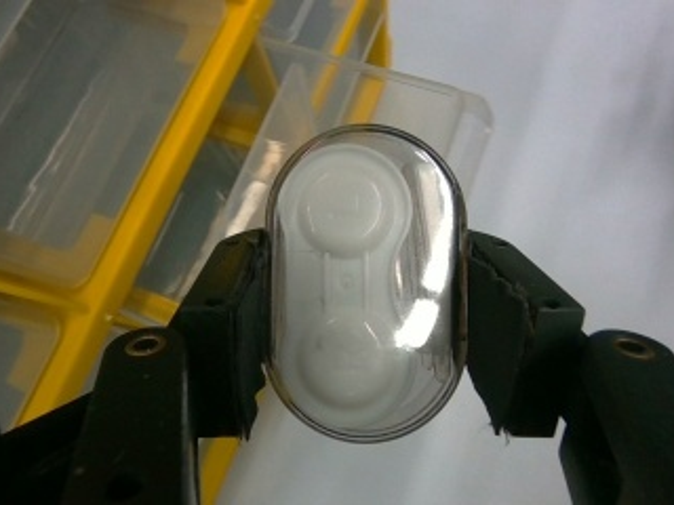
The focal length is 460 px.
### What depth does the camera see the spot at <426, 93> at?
17.1 cm

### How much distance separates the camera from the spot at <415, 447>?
31.6 cm

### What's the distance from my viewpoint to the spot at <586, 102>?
38.0 cm

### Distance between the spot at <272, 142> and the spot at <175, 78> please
4.1 cm

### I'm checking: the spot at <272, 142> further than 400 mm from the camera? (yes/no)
No

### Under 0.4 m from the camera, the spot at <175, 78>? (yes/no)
Yes

